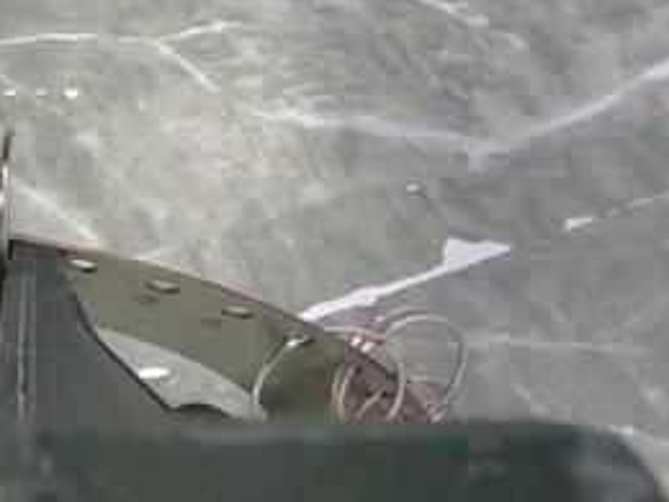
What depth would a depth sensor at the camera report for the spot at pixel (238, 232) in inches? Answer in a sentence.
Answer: From where the picture was taken, the spot at pixel (238, 232) is about 14.1 in away.
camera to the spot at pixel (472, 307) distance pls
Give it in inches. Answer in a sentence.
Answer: The camera depth at the spot at pixel (472, 307) is 14.2 in.
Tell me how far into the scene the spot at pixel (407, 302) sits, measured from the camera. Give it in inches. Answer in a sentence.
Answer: The spot at pixel (407, 302) is at a depth of 14.1 in.
